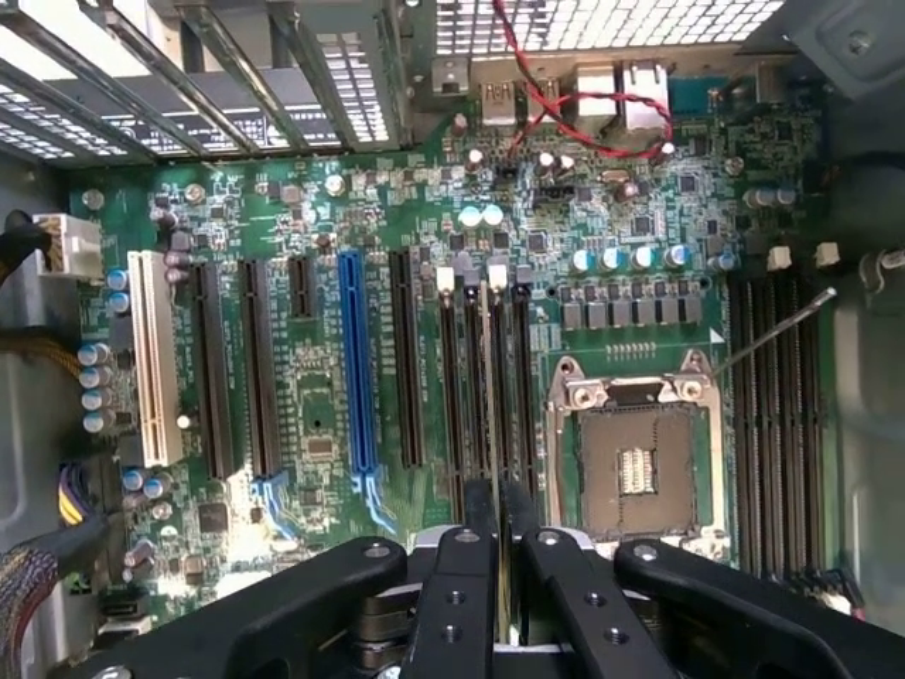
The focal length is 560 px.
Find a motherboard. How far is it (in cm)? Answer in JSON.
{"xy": [344, 338], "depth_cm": 22.9}
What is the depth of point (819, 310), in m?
0.241
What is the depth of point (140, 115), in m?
0.182
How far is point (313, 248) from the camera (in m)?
0.234
